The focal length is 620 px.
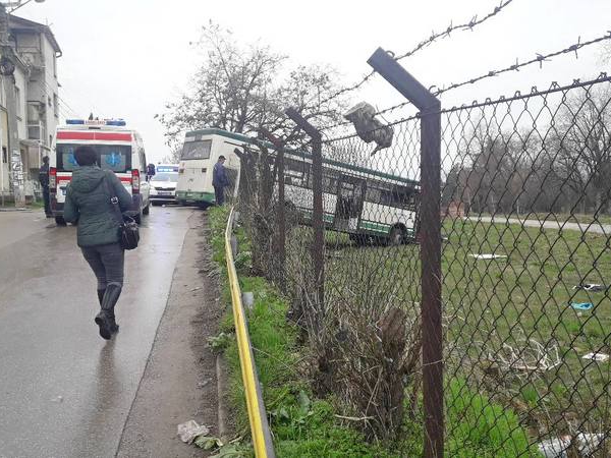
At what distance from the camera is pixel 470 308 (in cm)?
298

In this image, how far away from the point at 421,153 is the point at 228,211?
12987mm

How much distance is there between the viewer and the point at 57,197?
15425 mm

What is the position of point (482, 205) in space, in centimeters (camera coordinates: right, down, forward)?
(74, -10, 259)

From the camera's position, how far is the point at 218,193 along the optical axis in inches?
748

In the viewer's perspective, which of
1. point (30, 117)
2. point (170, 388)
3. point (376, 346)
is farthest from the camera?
point (30, 117)

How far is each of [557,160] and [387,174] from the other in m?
1.83

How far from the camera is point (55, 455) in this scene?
3759mm

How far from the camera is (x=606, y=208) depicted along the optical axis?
193 cm

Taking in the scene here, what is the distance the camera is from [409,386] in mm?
3220

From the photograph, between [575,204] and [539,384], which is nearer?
[575,204]

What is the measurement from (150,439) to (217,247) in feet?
23.6

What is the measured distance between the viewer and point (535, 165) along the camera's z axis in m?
2.13

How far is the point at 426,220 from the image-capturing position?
2.73 m

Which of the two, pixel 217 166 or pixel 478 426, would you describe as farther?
pixel 217 166

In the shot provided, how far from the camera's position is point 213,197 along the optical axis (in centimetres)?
2210

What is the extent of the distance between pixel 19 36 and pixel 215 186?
96.5 feet

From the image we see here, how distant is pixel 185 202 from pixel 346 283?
843 inches

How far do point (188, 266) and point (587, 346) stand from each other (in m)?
6.41

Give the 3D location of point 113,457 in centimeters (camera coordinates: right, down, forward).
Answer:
(-118, 140, 377)

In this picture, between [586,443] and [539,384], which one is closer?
[586,443]

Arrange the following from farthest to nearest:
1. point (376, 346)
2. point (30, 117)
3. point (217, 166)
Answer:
point (30, 117) > point (217, 166) > point (376, 346)

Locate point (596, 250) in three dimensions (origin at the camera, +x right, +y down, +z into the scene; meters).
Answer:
(4.82, 0.36, 10.28)
